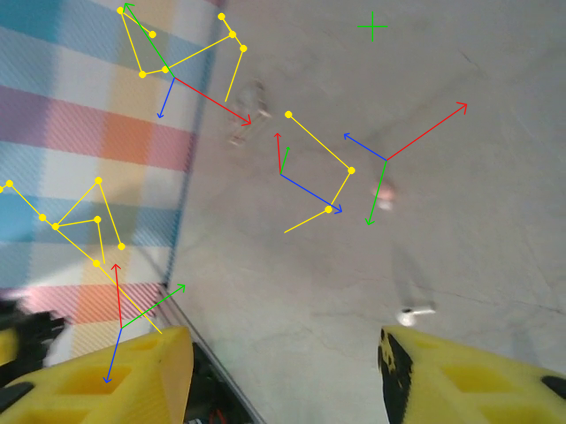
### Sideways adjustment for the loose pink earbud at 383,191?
96 mm right

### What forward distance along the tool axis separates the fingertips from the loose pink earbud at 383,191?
236 mm

